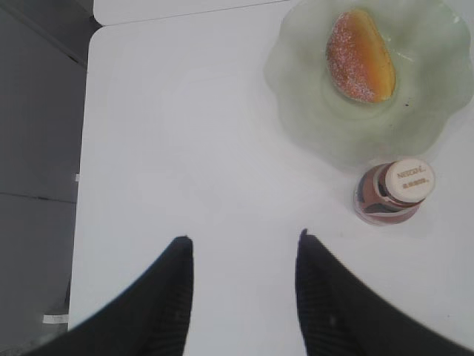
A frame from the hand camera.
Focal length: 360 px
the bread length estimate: 10.7cm
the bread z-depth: 39.5cm
